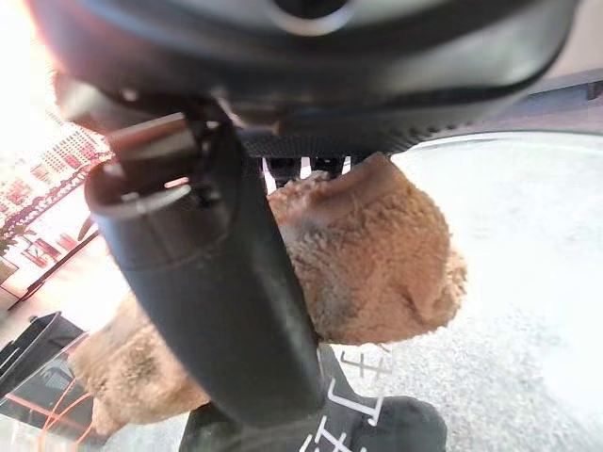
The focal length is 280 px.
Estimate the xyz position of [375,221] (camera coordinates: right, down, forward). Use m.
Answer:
(0.023, -0.004, 0.085)

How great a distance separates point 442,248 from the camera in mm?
84

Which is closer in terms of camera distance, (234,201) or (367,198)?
(234,201)

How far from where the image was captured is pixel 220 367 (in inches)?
2.98

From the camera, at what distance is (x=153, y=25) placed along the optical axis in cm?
4.0

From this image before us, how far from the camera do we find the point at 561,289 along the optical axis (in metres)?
0.450

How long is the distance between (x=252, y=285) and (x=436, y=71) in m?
0.056

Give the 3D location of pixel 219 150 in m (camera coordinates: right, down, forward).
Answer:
(-0.017, -0.017, 0.058)

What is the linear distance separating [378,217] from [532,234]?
2.095 ft

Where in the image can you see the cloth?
[377,255]

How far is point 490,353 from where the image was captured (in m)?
0.427

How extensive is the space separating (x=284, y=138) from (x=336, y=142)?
0.047 ft

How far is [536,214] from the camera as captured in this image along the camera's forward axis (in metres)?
0.584

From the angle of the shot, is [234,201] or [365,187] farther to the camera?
[365,187]

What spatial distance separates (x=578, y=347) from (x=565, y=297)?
3.47 inches

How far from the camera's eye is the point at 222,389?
8.0cm

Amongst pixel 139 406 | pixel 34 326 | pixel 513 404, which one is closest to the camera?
pixel 139 406

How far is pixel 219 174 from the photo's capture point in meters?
0.057
